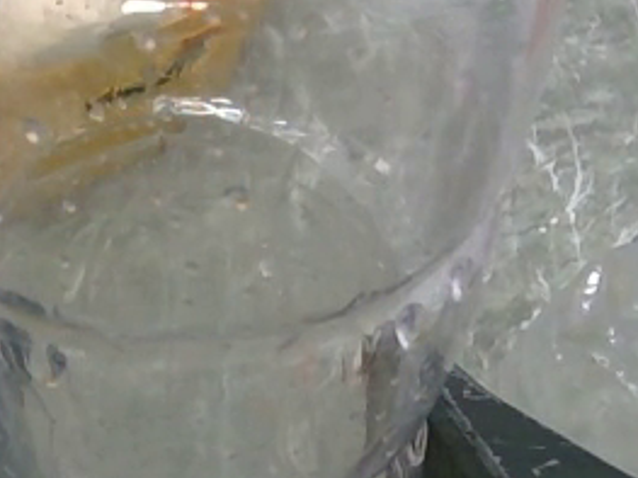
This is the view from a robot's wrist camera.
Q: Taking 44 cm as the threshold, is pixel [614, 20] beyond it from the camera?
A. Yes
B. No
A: A
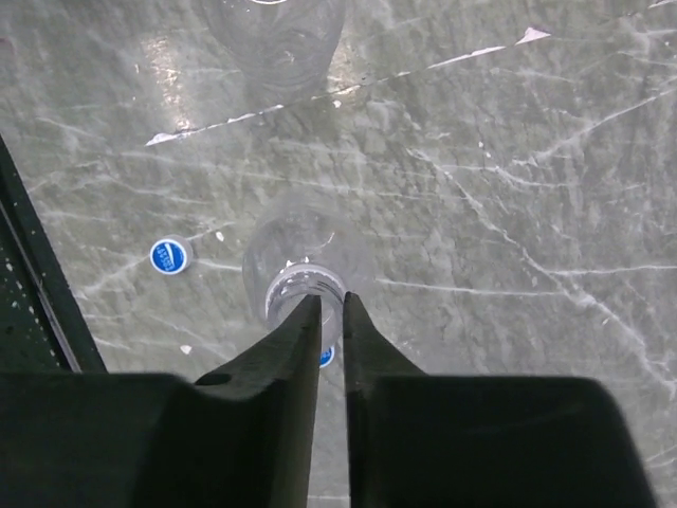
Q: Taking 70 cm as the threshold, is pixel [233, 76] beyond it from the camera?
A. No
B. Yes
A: A
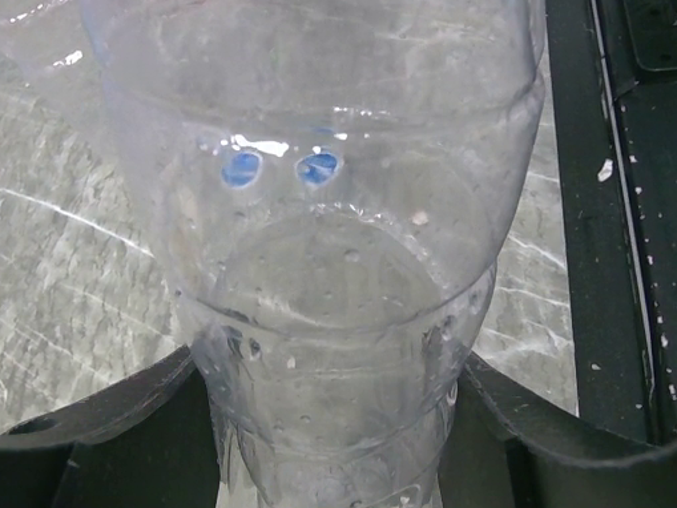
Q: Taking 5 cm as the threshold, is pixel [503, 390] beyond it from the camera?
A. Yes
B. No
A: A
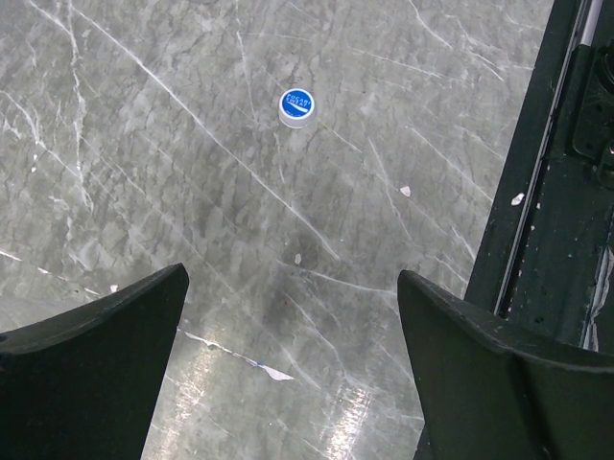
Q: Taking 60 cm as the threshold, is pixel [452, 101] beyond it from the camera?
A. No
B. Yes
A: A
